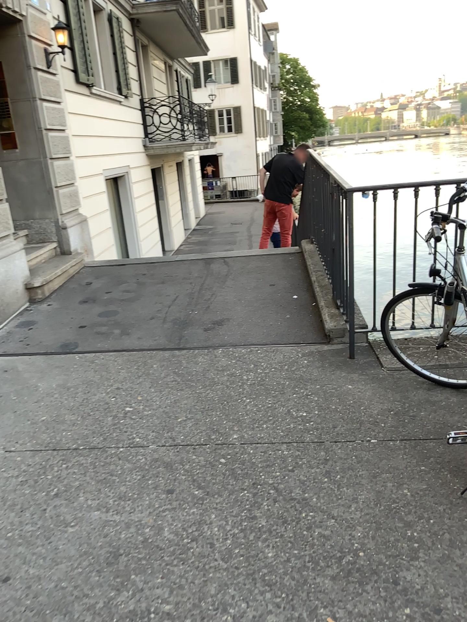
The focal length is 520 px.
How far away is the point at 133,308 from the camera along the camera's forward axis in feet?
15.2

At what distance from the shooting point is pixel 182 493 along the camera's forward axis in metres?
2.21

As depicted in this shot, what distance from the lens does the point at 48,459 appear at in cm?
252

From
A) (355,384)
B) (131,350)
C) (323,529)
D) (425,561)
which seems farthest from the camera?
(131,350)

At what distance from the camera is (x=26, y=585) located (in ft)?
5.89

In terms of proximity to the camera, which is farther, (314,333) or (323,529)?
(314,333)

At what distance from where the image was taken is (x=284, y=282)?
4984mm

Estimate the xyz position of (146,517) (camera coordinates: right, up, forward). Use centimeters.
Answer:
(-36, -84, 208)

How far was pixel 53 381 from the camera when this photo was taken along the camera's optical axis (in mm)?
3402

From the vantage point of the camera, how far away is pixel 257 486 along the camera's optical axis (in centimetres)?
223

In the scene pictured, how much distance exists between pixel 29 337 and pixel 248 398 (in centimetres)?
212

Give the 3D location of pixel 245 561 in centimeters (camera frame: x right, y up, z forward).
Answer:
(4, -89, 183)

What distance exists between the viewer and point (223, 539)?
1.94m

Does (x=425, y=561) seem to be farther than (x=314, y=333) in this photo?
No

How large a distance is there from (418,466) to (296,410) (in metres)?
0.74

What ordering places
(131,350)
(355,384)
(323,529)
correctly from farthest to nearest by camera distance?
(131,350) > (355,384) > (323,529)

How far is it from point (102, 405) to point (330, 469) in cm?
140

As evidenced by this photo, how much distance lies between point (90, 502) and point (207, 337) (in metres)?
1.91

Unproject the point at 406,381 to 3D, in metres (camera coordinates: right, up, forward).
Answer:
(1.02, -0.43, 3.06)

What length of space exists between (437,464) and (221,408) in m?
1.17

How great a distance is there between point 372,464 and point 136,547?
108cm

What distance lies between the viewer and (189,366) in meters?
3.52
